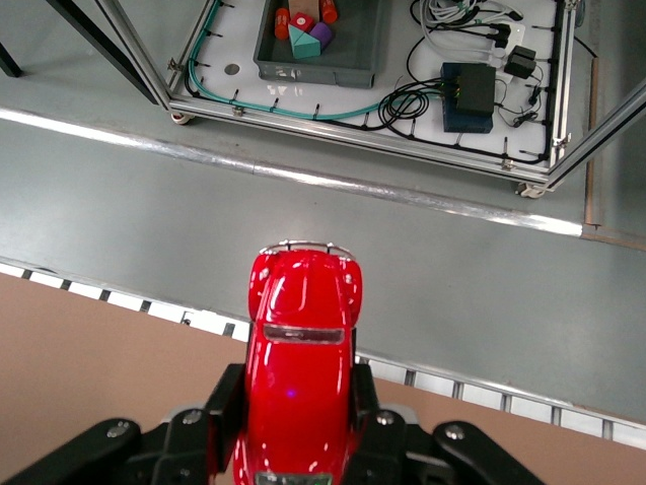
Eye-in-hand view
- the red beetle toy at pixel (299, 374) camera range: 5.4 inches
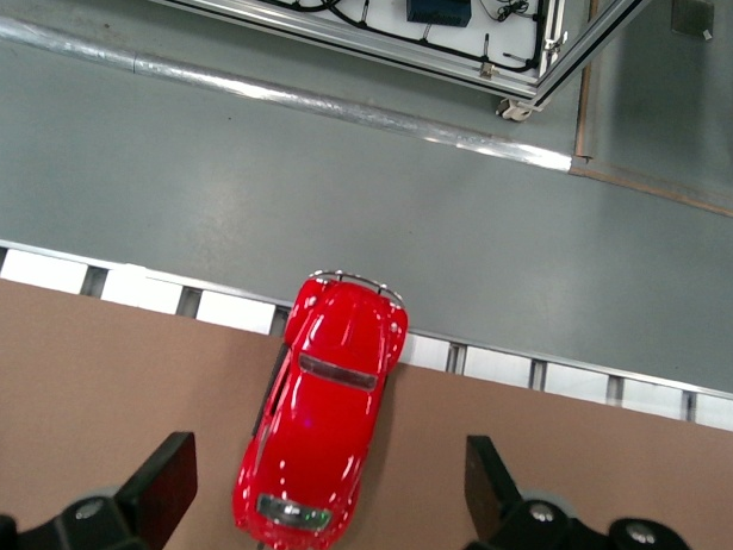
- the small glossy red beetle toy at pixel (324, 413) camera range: 6.4 inches
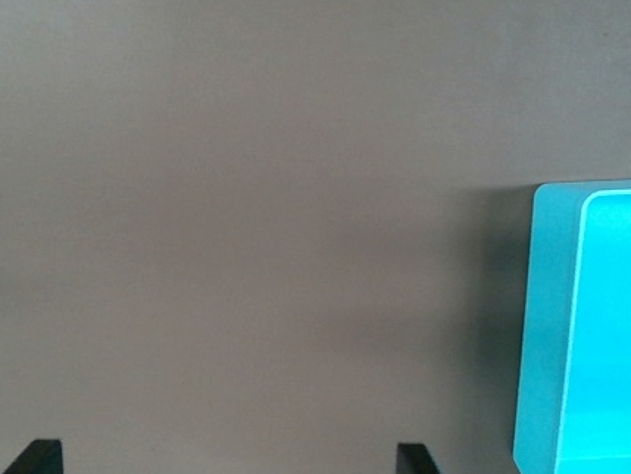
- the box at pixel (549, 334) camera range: 20.4 inches
